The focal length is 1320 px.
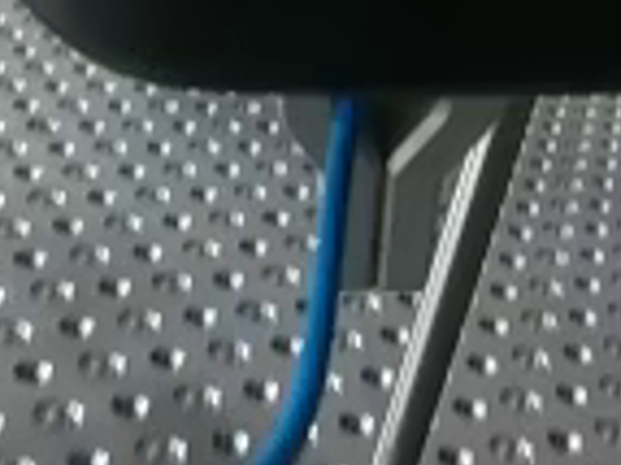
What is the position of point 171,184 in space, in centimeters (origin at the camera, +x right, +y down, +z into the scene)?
(-3.6, -1.3, 34.4)

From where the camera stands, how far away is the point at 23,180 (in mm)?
326

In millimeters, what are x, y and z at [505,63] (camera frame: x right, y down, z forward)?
(13, -11, 88)

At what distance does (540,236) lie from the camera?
1.213ft

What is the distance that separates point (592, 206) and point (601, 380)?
113 mm

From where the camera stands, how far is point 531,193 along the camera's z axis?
1.309ft

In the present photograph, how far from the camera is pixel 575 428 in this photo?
28.0 cm

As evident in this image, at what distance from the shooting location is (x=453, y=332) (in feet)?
0.691

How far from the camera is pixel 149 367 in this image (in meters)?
0.261

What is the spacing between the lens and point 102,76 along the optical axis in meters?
0.405

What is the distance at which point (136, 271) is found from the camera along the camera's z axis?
0.297m

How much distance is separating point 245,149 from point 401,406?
0.178m

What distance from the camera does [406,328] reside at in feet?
0.991

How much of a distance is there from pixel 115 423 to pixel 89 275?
0.185 ft

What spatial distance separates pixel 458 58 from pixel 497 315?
0.778 ft

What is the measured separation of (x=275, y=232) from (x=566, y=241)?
0.090 metres

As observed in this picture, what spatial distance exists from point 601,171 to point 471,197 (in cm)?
24.6

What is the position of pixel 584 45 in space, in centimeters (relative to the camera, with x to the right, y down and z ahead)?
(1.8, -1.2, 8.7)
